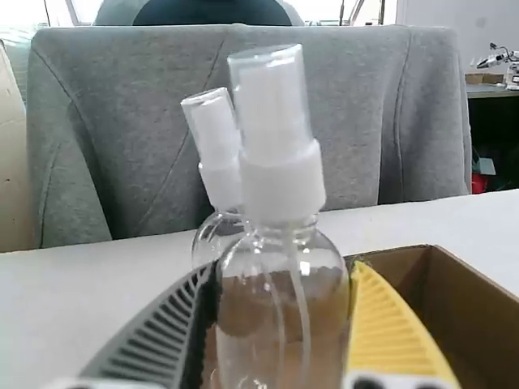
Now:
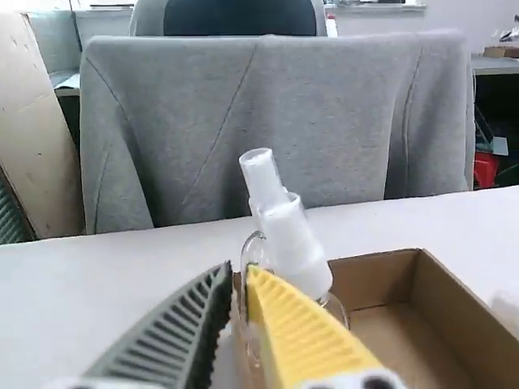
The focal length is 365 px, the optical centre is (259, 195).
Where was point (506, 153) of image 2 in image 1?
[493, 173]
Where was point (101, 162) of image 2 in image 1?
[48, 167]
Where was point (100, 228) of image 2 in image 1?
[47, 245]
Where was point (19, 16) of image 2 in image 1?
out of view
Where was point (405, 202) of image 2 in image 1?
[402, 206]
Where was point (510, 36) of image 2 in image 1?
[487, 62]
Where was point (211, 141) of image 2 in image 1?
[178, 141]
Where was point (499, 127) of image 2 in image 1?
[484, 149]
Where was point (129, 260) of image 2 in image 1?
[72, 280]
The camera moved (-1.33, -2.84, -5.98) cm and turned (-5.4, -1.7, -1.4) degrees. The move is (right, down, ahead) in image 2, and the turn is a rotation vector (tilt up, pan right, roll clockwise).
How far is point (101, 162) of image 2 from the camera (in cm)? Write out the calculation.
Same point in image 1: (48, 167)
Lens distortion: small
With the camera's turn undone = (48, 167) rotated by (5.4, 1.7, 1.4) degrees = (61, 128)
Disparity in x = 61 - 101 = -40 px
Pixels from centre = 61 - 259 = -198 px
Depth = (focal length × move right - pixels from centre × move ahead) / disparity = (365 × (-1.33) - (-198) × (-5.98)) / (-40) = (-485.45 - 1184.04) / (-40) = -1669.49 / (-40) = 41.7 cm
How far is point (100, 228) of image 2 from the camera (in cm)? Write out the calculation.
Same point in image 1: (47, 245)
Lens distortion: small
With the camera's turn undone = (47, 245) rotated by (5.4, 1.7, 1.4) degrees = (62, 205)
Disparity in x = 62 - 100 = -38 px
Pixels from centre = 62 - 259 = -197 px
Depth = (focal length × move right - pixels from centre × move ahead) / disparity = (365 × (-1.33) - (-197) × (-5.98)) / (-38) = (-485.45 - 1178.06) / (-38) = -1663.51 / (-38) = 43.8 cm
